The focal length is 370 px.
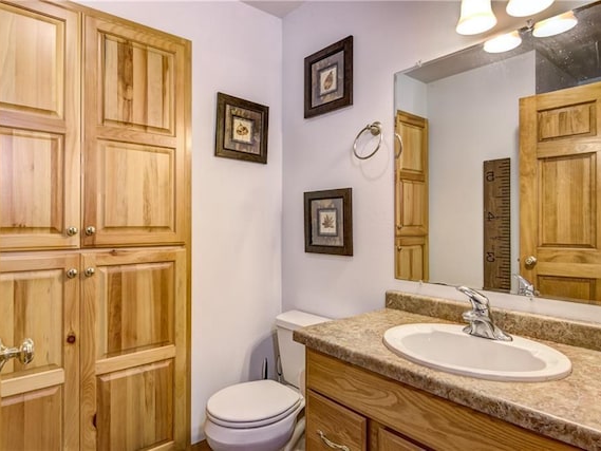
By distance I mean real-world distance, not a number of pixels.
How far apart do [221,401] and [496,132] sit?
1.50m

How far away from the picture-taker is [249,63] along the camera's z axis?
203cm

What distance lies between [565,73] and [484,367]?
3.09 ft

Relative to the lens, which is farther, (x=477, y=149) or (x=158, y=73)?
(x=158, y=73)

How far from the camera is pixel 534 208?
1.22 meters

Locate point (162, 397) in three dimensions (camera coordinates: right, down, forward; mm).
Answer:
(-628, 780, 1645)

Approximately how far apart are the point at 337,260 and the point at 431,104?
2.69 feet

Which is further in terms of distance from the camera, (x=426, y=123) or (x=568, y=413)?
(x=426, y=123)

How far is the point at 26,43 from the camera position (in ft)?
4.24

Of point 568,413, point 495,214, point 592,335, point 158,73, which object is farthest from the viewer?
point 158,73

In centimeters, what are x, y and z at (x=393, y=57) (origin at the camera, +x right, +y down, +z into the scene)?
(40, -73, 161)

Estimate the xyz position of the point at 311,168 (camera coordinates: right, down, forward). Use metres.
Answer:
(0.05, -0.31, 1.99)

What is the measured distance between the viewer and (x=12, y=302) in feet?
4.14

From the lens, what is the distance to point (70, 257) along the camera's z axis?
1.39m

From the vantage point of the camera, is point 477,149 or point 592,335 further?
point 477,149

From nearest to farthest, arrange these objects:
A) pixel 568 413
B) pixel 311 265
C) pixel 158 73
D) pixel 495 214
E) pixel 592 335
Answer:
1. pixel 568 413
2. pixel 592 335
3. pixel 495 214
4. pixel 158 73
5. pixel 311 265

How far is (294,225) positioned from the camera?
2100 mm

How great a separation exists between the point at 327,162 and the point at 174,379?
1284mm

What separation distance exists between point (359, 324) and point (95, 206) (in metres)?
1.13

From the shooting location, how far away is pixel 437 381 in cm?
86

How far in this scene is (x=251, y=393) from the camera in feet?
5.36

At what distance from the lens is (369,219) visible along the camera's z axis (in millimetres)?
1701

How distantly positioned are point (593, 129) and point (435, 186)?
1.68 feet
